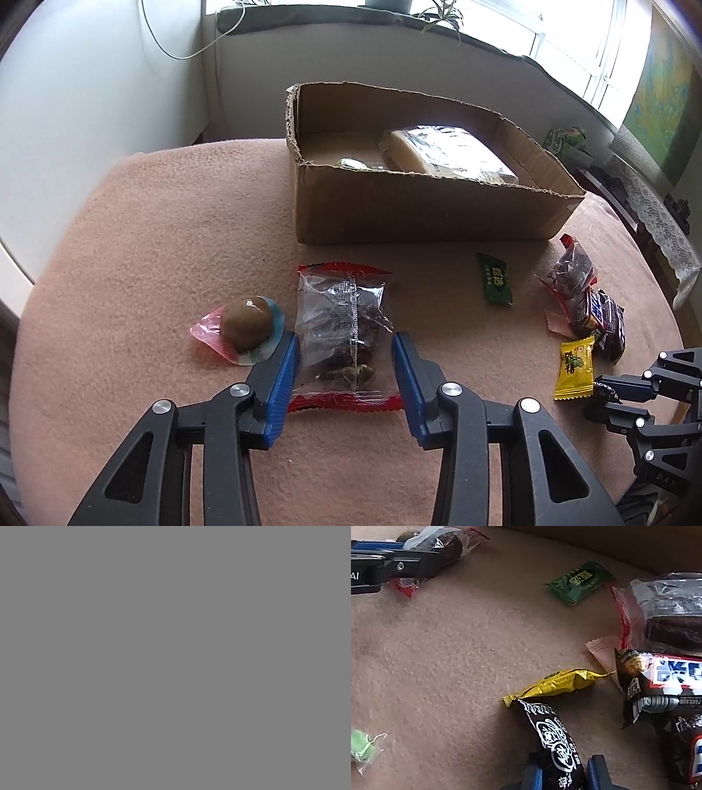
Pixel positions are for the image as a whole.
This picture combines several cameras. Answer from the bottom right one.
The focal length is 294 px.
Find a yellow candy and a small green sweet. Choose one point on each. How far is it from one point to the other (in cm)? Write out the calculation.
Yellow candy: pixel (559, 683), depth ≈ 13.5 cm
Small green sweet: pixel (357, 746), depth ≈ 11.8 cm
Gap across the image ≈ 10.5 cm
Depth gap = 13.5 - 11.8 = 1.7 cm
Total distance = sqrt(gap across the image^2 + depth gap^2) = sqrt(10.5^2 + 1.7^2) = 10.6 cm
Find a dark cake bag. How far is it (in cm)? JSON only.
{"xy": [684, 611], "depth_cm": 13.1}
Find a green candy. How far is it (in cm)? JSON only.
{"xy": [581, 580], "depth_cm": 18.4}
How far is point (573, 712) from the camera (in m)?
0.140
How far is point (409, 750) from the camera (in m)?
0.130
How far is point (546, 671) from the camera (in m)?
0.153
